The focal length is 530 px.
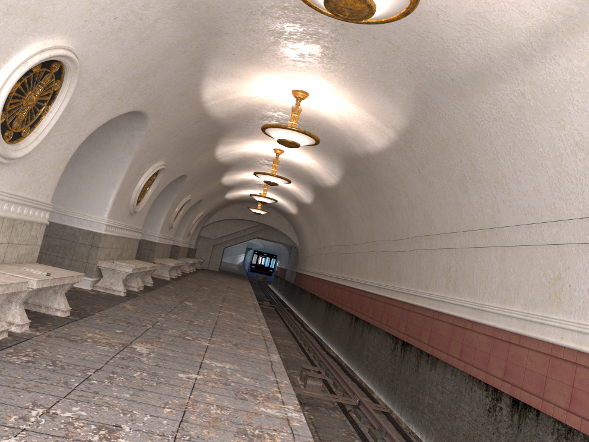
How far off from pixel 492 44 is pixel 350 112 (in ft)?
13.1

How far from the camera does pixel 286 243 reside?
1197 inches

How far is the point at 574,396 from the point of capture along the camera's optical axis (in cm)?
480

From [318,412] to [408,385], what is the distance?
1.62 meters

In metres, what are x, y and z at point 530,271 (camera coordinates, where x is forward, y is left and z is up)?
(5.88, -2.63, -0.56)

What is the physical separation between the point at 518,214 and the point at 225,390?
386 cm

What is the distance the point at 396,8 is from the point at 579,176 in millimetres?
2404

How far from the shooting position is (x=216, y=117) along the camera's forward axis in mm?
10083

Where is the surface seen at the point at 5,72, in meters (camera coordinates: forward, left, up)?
(4.20, 2.31, 1.19)

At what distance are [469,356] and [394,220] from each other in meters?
4.21

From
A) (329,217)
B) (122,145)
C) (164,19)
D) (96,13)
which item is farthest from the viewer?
(329,217)

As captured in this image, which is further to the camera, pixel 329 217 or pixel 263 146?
pixel 329 217

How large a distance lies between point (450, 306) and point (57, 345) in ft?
17.9

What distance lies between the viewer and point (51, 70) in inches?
189

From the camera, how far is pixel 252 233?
1190 inches

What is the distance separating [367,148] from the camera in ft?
32.5

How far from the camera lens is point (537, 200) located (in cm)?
566

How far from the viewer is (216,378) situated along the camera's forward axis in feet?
15.6

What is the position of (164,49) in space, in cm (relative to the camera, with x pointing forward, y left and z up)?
(622, 154, 203)

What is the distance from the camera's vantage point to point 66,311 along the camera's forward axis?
6039 mm

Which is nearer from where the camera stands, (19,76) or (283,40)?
(19,76)

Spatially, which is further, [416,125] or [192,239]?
[192,239]

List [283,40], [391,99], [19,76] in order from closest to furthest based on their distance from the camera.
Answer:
[19,76] < [283,40] < [391,99]
